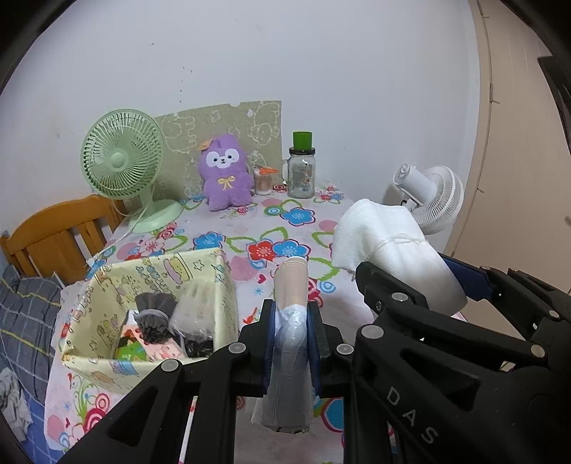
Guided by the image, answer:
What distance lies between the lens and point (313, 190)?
0.616 metres

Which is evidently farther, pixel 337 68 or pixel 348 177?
pixel 348 177

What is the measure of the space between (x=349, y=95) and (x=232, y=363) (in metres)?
0.803

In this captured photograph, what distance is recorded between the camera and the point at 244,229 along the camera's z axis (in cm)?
48.7

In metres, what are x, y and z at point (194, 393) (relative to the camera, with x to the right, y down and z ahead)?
(-0.033, 0.051, 0.061)

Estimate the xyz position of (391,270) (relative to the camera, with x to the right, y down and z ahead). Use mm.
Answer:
(57, 11, 110)

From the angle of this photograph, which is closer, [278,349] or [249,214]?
[278,349]

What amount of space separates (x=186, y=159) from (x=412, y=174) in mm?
752

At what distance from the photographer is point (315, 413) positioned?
0.187 metres

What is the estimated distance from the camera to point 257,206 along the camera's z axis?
580mm

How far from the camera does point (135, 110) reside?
0.309 meters

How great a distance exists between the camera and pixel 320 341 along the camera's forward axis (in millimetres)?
80

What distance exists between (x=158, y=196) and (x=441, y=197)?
978mm

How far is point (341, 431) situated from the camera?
166mm

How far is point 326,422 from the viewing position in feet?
0.580

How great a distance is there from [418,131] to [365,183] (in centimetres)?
35.7

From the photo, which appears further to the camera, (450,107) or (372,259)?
(450,107)

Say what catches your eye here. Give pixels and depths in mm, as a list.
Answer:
- thin plastic-wrapped roll [289,314]: 109 mm
- yellow fabric bin [106,289]: 232 mm
